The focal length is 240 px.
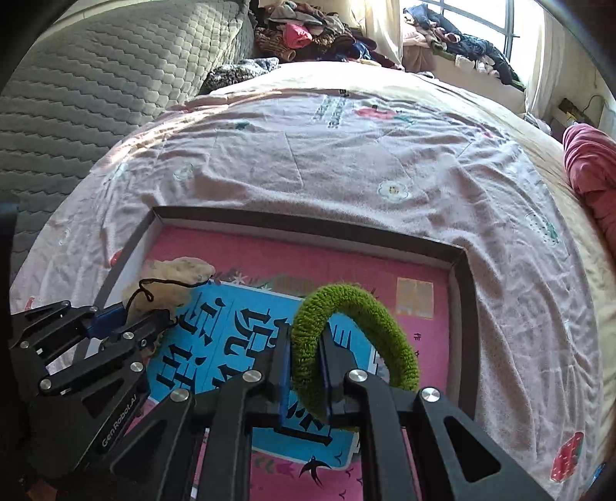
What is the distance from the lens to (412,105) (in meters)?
0.42

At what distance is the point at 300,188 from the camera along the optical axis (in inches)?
9.48

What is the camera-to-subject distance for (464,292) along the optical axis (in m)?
0.15

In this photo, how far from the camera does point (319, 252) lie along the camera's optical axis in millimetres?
199

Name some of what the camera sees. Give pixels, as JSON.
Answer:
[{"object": "fuzzy green ring", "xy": [354, 305]}]

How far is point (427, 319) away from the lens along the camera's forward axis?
161 millimetres

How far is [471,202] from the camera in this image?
8.51 inches

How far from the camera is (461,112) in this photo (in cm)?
47.4

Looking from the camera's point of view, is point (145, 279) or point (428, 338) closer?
point (145, 279)

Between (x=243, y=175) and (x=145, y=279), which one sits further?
(x=243, y=175)

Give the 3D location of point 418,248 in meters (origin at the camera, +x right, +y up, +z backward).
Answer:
(0.091, 0.017, -0.175)

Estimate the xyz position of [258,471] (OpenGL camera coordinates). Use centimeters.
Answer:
(-3.2, -13.3, -11.2)

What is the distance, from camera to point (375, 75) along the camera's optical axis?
0.68 m

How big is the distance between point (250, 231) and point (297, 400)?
14.7cm

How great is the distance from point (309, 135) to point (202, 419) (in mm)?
350

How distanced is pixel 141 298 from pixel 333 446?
160 millimetres

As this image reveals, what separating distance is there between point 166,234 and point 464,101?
3.368 ft

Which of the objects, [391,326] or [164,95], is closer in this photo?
[391,326]
